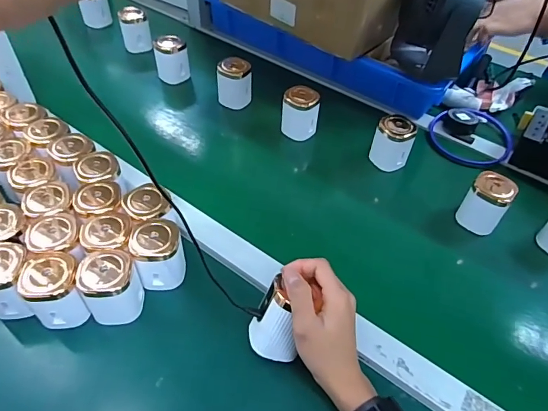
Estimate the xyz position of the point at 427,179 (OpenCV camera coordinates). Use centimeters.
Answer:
(30.6, -5.3, 81.4)

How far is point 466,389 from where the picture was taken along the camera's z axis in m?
0.433

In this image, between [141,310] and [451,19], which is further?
[451,19]

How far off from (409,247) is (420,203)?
0.296ft

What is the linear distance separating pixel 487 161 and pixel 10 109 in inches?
29.89

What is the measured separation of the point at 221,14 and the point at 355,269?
620 millimetres

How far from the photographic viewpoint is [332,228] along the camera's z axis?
924 millimetres

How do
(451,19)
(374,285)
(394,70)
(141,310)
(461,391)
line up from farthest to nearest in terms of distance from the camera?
(374,285), (394,70), (451,19), (141,310), (461,391)

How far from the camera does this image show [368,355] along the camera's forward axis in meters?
0.456

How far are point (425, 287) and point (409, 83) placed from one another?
385mm

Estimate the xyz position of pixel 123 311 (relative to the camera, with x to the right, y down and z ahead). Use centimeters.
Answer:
(-17.1, 12.0, 47.3)

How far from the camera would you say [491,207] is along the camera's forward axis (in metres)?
0.569

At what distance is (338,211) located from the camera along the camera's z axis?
0.921 meters

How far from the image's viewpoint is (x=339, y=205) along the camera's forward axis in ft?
3.018

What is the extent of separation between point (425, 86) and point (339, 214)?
332 millimetres

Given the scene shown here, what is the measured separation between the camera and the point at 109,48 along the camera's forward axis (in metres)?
0.972

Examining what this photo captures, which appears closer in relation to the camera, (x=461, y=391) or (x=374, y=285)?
(x=461, y=391)

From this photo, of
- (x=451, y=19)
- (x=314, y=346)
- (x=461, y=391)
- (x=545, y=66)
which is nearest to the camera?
(x=314, y=346)

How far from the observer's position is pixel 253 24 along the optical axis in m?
0.867

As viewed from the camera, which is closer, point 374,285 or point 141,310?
point 141,310

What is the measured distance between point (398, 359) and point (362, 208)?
0.478 m

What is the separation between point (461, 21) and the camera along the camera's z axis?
0.616 m

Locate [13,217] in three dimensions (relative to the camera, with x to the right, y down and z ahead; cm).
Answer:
(-30.9, 1.4, 49.7)
